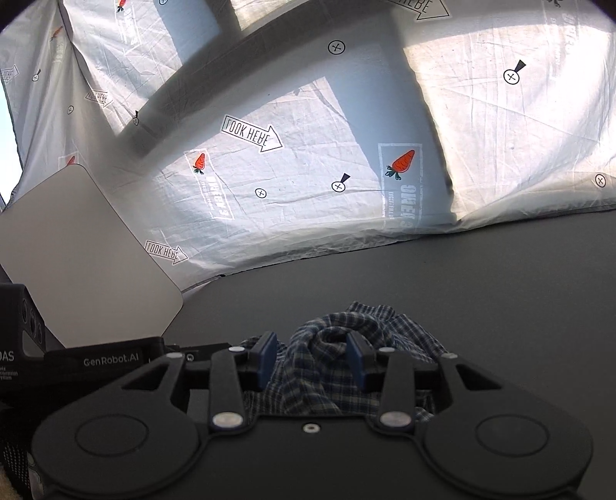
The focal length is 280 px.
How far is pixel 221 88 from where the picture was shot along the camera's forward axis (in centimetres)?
49.2

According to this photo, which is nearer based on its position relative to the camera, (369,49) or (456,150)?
(369,49)

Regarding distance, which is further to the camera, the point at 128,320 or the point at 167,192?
the point at 167,192

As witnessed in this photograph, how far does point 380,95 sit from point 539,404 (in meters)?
0.499

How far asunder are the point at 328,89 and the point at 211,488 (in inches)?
21.20

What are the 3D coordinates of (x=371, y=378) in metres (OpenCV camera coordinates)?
(0.019, 0.037, 0.087)

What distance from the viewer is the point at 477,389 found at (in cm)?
7.0

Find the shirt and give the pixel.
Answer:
(347,346)

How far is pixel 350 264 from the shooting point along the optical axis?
0.604 m

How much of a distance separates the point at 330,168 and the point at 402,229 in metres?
0.195

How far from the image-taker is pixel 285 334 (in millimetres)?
513

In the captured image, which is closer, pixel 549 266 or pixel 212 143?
pixel 549 266

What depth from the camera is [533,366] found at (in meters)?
0.252

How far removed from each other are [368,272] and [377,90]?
0.343 metres

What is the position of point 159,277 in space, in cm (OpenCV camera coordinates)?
(-46.8, 4.0, 77.3)

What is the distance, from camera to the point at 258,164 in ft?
1.959

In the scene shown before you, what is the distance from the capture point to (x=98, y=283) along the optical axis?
0.593 meters

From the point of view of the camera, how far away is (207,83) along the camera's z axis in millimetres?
490

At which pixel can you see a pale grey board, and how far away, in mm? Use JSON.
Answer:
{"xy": [77, 254], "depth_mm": 551}
